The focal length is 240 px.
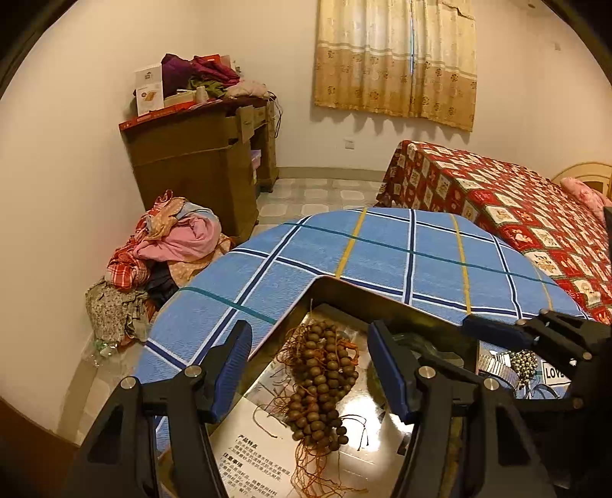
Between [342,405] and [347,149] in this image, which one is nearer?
[342,405]

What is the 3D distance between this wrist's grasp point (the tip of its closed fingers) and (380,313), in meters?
0.084

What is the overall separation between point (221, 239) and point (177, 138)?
21.08 inches

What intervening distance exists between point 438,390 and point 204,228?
1048 millimetres

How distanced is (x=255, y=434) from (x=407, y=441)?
109 millimetres

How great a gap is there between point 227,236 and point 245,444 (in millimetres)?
1087

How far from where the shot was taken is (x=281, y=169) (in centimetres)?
207.7

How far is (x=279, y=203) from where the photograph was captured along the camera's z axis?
67.95 inches

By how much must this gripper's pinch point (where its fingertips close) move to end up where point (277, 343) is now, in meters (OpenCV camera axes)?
(-0.024, 0.025, 0.040)

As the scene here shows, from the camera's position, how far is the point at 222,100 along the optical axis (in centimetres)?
74.4

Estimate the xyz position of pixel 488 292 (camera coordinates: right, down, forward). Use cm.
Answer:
(22.3, 3.4, 22.9)

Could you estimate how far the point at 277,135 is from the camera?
186.3cm

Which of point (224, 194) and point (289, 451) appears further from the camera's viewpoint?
point (224, 194)

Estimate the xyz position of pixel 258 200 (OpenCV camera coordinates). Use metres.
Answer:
(-0.388, -0.492, 1.762)

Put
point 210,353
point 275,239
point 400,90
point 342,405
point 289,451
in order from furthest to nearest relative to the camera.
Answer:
point 400,90 > point 275,239 > point 342,405 > point 289,451 > point 210,353

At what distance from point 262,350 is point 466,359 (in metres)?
0.162

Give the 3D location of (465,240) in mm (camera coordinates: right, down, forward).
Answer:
(243, -36, 305)

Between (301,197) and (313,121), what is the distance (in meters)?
0.718

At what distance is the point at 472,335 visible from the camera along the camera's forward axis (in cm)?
13.2

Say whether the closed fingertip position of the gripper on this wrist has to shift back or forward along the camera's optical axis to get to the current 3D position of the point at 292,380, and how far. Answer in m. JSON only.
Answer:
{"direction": "forward", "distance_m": 0.036}

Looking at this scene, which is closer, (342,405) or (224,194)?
(342,405)

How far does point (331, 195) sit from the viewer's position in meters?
1.831

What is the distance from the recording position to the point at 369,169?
80.52 inches

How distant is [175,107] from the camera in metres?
0.722

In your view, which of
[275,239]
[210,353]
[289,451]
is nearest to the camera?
[210,353]

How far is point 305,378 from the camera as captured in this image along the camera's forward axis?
15.2cm

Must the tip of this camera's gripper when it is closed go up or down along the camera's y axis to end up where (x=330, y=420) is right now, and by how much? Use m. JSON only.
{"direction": "down", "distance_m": 0.067}
